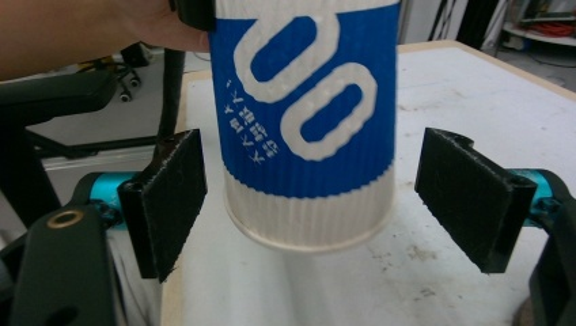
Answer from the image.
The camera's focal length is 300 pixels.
does the point at (x=165, y=302) sit closer to the lens than the point at (x=155, y=201) does
Reply YES or NO.
Answer: NO.
Estimate how far from the lens the point at (x=533, y=198) is.
Answer: 74 millimeters.
Compute the norm of the vector from the point at (x=410, y=262) to the point at (x=165, y=302).
Answer: 177 millimeters.
Estimate depth: the point at (x=436, y=140).
Answer: 99 millimeters.
